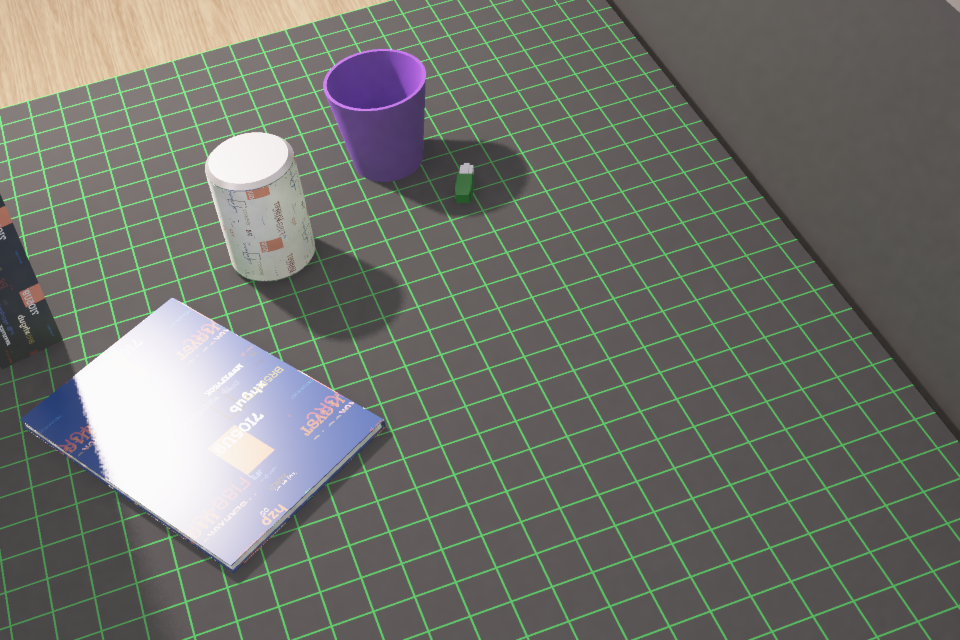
> Hey, which is nearer the camera, the book seen at (x=204, y=431) or the plug seen at (x=464, y=184)?
Options: the book | the plug
the book
> Hey, which is nearer the camera, the surface at (x=210, y=137) or the can seen at (x=261, y=206)?
Options: the can seen at (x=261, y=206) | the surface at (x=210, y=137)
the can seen at (x=261, y=206)
> Now find how far the can seen at (x=261, y=206) is from the book seen at (x=204, y=431).
Options: 0.11 m | 0.06 m | 0.19 m
0.19 m
> Estimate depth: the cup seen at (x=382, y=130).
Options: 2.42 m | 1.27 m
1.27 m
> Estimate depth: the surface at (x=182, y=214).
Options: 2.14 m | 1.32 m
1.32 m
> 2 m — is the surface at (x=365, y=378) closer than that to the camera?
Options: Yes | No
Yes
